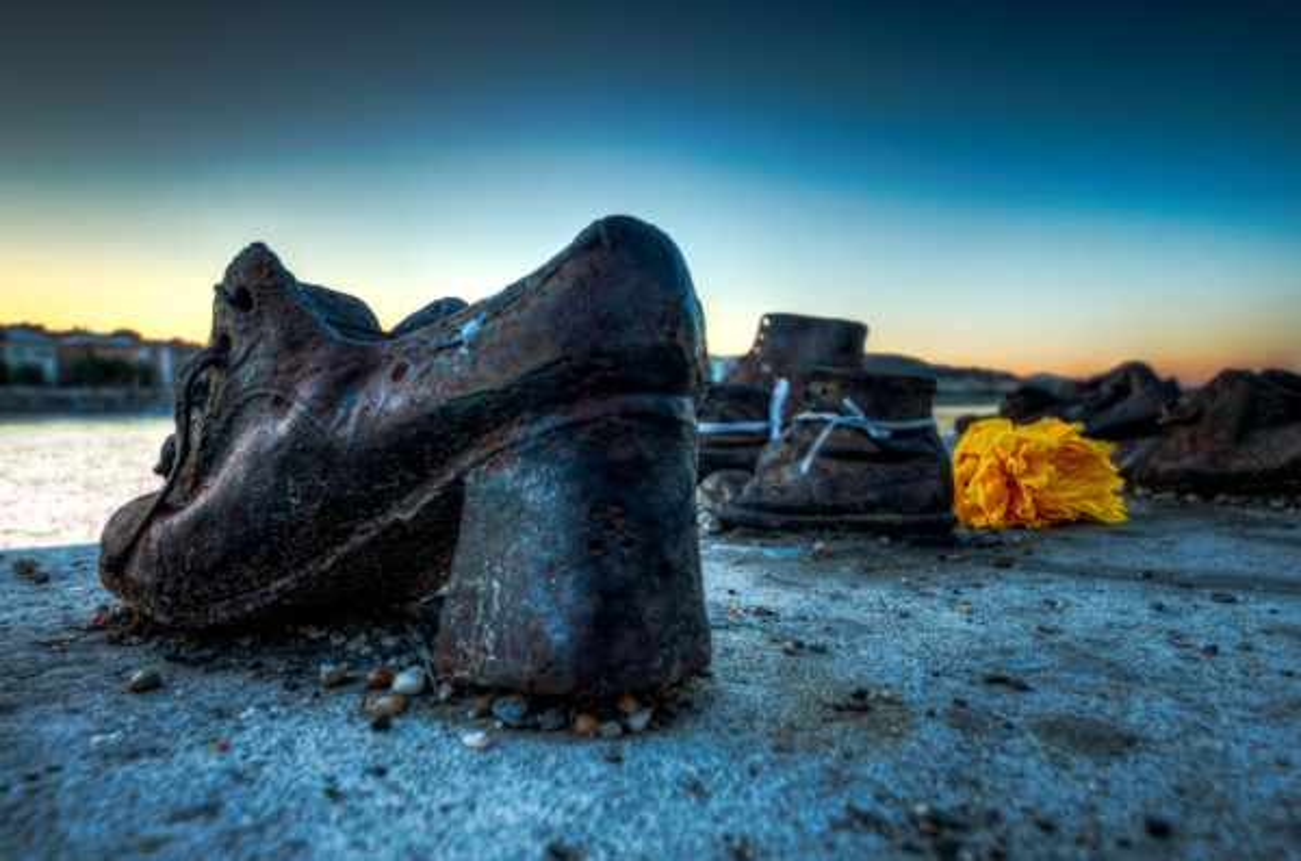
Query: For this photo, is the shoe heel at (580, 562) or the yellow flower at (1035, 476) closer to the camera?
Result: shoe heel
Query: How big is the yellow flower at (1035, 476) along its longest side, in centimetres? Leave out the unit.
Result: 12.3
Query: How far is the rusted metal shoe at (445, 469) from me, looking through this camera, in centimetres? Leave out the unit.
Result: 26.0
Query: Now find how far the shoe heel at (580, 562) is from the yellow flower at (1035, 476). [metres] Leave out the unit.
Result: 0.474
